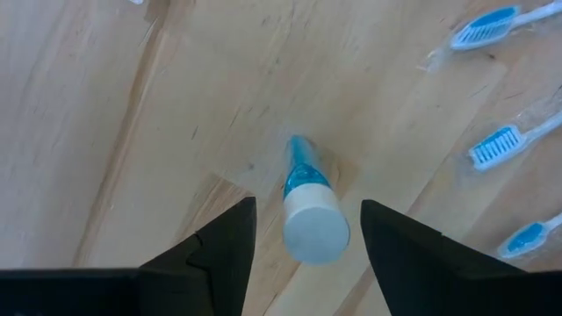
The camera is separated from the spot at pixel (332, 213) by 3.2 in.
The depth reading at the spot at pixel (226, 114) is 6.0 in.
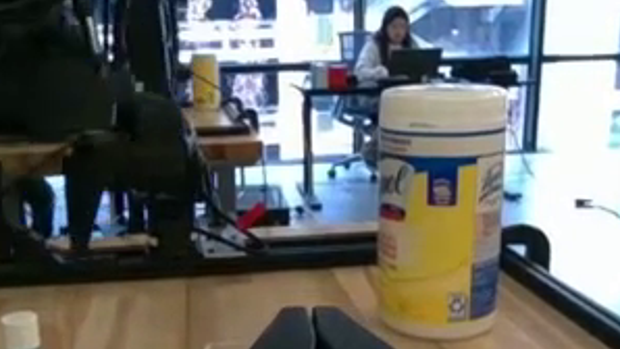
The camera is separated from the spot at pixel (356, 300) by 26.6 in.
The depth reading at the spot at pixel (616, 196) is 166.9 in.
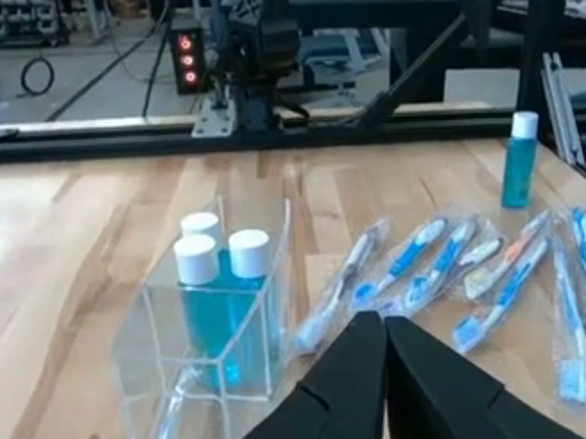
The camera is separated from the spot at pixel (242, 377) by 12.5 in.
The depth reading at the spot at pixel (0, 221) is 21.3 in.
